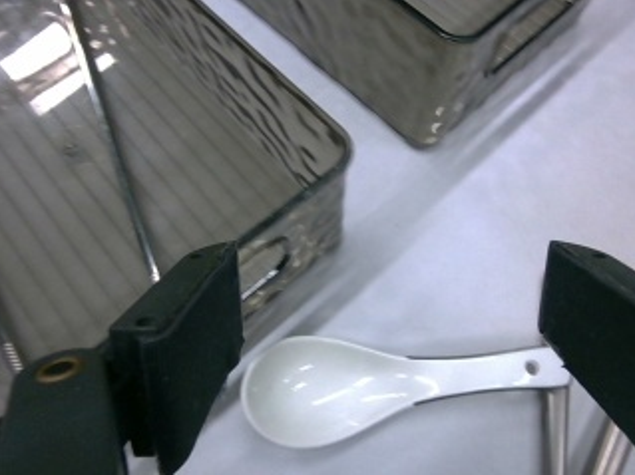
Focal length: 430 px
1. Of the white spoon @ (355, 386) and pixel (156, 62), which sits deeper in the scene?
Pixel (156, 62)
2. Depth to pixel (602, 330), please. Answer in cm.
7.5 centimeters
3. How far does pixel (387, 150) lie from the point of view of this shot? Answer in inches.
8.9 inches
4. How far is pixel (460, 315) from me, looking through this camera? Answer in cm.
19.2 centimeters
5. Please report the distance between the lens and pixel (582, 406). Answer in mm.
174 millimeters
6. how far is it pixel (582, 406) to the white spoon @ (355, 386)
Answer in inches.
3.9 inches
